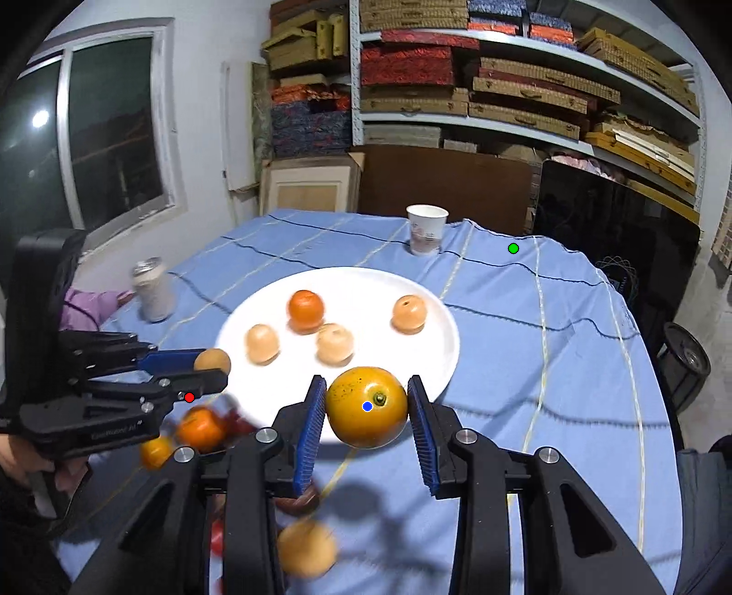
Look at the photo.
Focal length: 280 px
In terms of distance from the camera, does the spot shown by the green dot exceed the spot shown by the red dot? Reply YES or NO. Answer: YES
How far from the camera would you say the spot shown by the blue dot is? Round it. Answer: approximately 0.10 m
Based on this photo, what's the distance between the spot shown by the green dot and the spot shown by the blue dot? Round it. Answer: approximately 0.55 m
